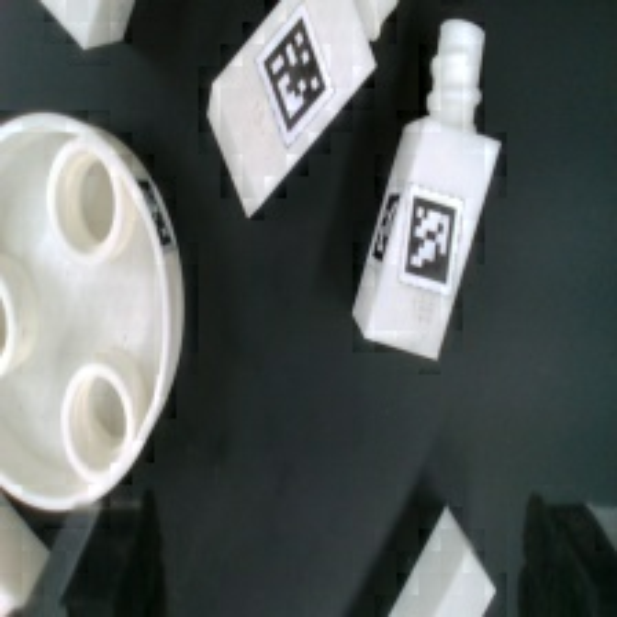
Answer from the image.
### please estimate depth for the seat at [70, 304]
Answer in cm.
Looks like 21.3 centimeters.

### Depth estimate for the spot at [17, 538], please. Answer in cm.
Looks like 22.1 centimeters.

### At what distance from the camera does the spot at [205, 414] appear? Answer in cm.
I'd say 23.4 centimeters.

